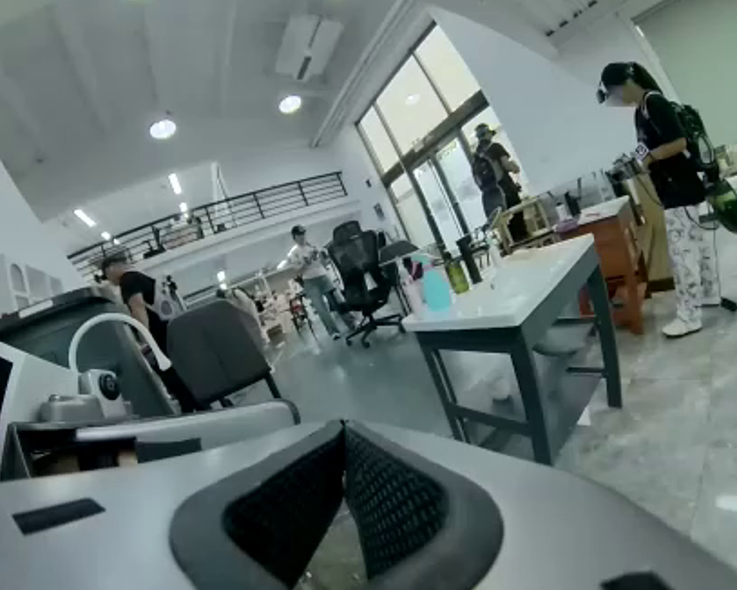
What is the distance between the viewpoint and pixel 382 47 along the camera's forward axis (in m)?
4.191

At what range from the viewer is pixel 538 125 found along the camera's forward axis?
319.8cm

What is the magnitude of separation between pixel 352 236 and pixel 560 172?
3.210 metres

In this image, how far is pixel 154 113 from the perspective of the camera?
163.42 inches

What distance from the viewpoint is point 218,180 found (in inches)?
219.31

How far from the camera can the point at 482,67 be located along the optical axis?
3339 millimetres

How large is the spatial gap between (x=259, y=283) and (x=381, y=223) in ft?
10.893

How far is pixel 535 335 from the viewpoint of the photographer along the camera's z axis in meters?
0.591

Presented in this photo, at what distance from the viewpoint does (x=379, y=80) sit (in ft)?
16.635

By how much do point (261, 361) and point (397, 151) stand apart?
19.151 ft

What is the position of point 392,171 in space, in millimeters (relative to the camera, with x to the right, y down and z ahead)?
(576, -2903, 6075)

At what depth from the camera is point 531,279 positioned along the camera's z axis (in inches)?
28.66

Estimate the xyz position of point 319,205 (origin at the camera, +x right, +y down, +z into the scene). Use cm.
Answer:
(-120.6, -224.5, 655.1)

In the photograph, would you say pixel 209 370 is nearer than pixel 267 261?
Yes

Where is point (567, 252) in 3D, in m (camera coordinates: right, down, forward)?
(0.667, -0.139, 0.808)

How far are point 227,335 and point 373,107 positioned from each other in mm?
6563

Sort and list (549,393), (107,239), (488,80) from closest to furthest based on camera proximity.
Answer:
(549,393)
(488,80)
(107,239)

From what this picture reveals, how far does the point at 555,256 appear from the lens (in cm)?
84.5

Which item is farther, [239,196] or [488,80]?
[239,196]

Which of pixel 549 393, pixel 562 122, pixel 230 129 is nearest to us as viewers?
pixel 549 393

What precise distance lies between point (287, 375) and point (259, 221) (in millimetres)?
4383

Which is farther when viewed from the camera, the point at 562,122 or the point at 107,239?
the point at 107,239

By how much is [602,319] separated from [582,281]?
31.5cm
